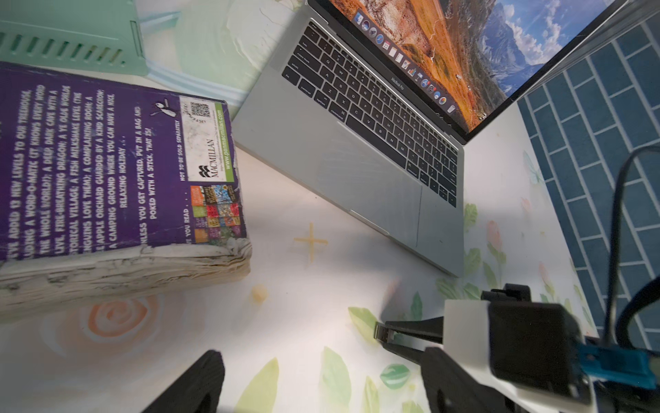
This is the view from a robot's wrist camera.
offset fingertips→the purple book at pixel (107,160), gripper frame, all three axes
In inches, please. Round it. left by 5 inches, then up by 2 inches, then forward by 3 inches
